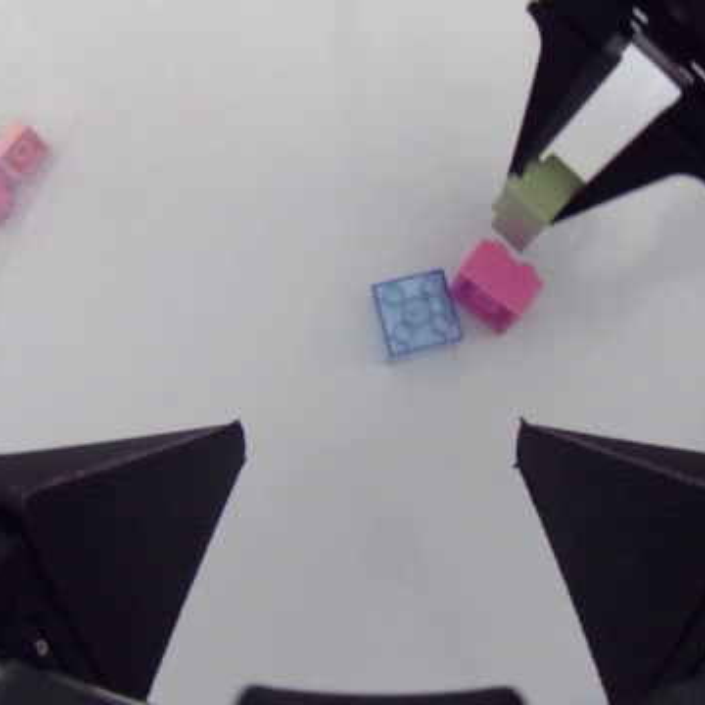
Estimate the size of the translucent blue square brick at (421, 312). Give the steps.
Actual size: about 3.1 cm
Edges: (382, 322), (454, 304)
Size in pixels = sqrt((454 - 382)^2 + (322 - 304)^2) = 74 px
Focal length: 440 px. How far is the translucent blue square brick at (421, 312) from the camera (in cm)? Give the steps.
Distance from the camera = focal length * actual size / size in pixels = 440 * 3.1 / 74 = 18.4 cm
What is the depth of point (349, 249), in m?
0.207
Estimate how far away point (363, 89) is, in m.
0.233
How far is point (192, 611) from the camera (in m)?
0.162
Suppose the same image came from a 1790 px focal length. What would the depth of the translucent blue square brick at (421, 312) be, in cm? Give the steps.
Distance from the camera = focal length * actual size / size in pixels = 1790 * 3.1 / 74 = 75.0 cm
